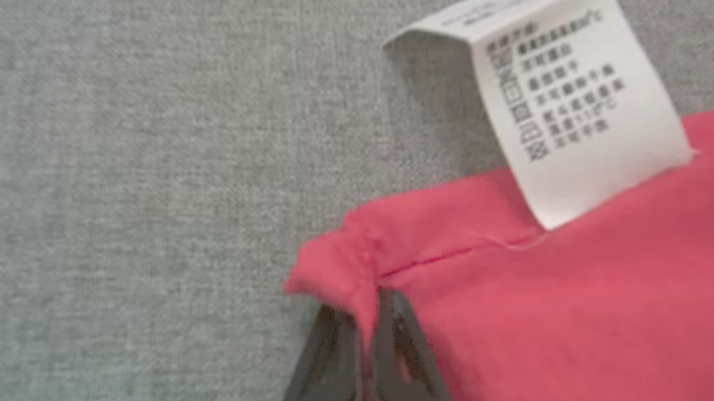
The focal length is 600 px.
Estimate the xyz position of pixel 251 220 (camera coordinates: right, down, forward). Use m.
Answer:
(-0.018, 0.003, 0.100)

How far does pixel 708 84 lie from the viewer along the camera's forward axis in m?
0.12

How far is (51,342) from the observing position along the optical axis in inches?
3.49

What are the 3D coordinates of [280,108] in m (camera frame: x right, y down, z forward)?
(-0.014, -0.016, 0.110)

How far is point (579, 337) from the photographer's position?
3.84 inches

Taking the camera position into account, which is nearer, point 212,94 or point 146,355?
point 146,355

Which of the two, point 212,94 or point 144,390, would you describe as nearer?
point 144,390

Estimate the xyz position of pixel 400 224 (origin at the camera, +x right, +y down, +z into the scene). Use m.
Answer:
(0.007, 0.004, 0.103)

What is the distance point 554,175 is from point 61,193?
83 millimetres

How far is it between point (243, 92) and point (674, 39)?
0.296 ft

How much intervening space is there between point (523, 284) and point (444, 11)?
0.06m

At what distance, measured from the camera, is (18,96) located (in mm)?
107

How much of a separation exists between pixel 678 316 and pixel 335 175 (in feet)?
0.21

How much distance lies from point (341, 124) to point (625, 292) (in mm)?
59

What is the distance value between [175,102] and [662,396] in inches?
3.80

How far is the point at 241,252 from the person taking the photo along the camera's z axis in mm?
97

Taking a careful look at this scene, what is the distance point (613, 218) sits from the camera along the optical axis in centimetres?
10.4

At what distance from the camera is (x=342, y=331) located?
89mm

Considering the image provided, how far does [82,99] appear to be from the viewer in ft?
0.35

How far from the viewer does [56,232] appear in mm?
96
